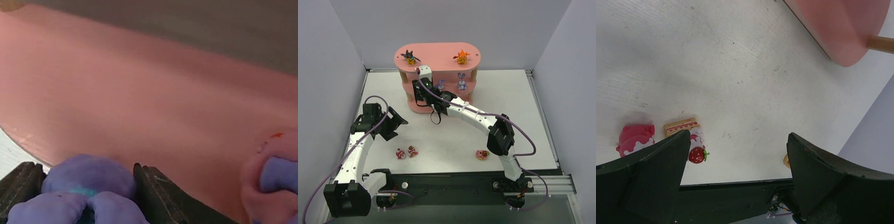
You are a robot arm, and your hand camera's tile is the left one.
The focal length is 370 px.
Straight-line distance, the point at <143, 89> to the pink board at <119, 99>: 1.3cm.
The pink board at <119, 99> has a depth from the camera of 18.2cm.
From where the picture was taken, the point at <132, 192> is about 12.7cm away.
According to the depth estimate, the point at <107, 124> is 17.7cm from the camera.
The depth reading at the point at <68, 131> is 17.6cm.
